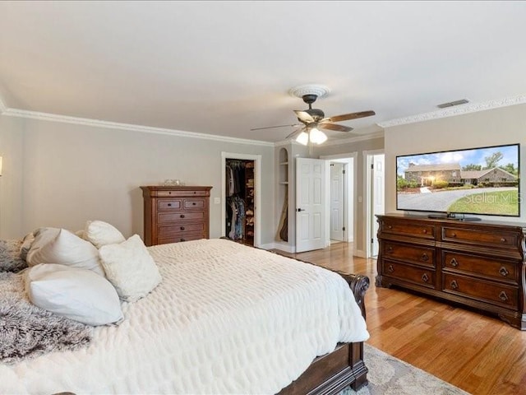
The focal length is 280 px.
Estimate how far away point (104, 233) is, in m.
1.75
